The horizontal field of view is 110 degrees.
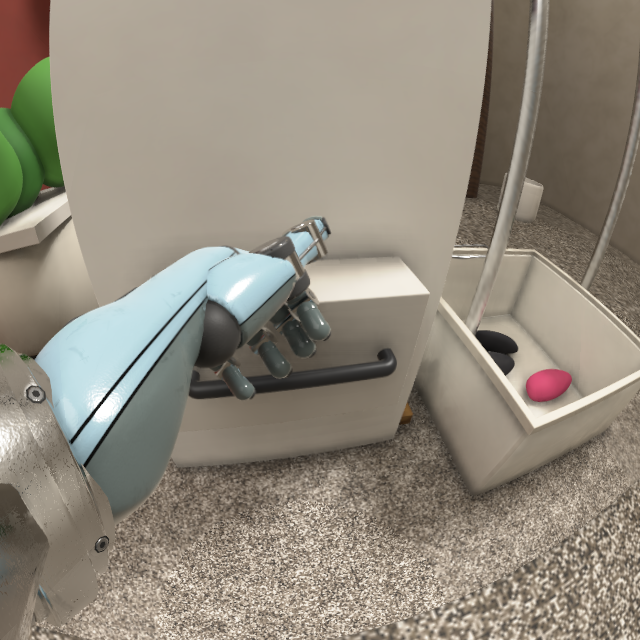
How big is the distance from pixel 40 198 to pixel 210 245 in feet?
2.760

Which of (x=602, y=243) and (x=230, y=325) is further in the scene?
(x=602, y=243)

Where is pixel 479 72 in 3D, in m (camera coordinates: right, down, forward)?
(0.155, -0.240, 0.234)

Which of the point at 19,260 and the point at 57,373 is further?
the point at 19,260

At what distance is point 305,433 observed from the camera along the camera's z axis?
0.512 metres

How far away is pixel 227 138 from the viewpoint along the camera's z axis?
9.47 inches

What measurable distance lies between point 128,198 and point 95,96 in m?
0.100

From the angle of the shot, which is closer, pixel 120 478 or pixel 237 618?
pixel 120 478

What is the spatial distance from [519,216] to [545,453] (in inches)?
71.63

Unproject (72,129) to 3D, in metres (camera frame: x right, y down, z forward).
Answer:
(-0.211, -0.162, 0.195)

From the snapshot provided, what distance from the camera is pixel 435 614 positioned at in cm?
32.8

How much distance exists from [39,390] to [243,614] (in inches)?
19.31

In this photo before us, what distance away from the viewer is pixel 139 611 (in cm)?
29.8

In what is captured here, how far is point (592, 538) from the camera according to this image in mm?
376

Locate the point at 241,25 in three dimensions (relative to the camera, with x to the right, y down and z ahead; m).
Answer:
(-0.061, -0.230, 0.183)

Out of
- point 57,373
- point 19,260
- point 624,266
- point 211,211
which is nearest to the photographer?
point 57,373

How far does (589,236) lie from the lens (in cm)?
183.4

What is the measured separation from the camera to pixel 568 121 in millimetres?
1863

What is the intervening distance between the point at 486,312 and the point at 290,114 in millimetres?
843

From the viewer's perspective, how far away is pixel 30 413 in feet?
0.128

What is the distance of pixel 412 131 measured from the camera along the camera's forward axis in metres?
0.266

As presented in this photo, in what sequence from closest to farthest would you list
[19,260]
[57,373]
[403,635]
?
[57,373] < [403,635] < [19,260]

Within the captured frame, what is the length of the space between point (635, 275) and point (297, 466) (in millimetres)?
2220
